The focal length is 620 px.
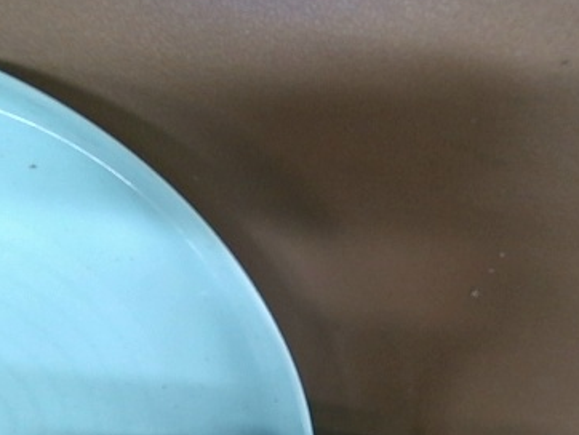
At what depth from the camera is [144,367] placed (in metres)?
0.151

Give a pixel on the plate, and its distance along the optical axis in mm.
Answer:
(7, 343), 153 mm

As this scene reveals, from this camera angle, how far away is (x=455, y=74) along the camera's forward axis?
0.419 ft

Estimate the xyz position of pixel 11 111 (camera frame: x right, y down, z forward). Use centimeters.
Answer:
(-5.8, -2.2, 13.7)

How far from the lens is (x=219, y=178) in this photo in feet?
0.457

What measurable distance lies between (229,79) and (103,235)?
0.148ft

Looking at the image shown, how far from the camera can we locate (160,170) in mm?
140

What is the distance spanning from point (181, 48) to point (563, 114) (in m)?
0.081

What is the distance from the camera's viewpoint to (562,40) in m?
0.123

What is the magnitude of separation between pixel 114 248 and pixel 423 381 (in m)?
0.079

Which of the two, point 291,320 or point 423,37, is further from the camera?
point 291,320

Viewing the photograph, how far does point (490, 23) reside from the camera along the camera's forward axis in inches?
4.89

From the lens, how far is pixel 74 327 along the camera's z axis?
0.150 metres

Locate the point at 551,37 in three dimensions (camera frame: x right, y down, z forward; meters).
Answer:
(0.053, -0.036, 0.123)

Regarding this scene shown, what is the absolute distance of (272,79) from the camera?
0.132 m

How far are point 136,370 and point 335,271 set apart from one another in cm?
5.4

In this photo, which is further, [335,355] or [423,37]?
[335,355]
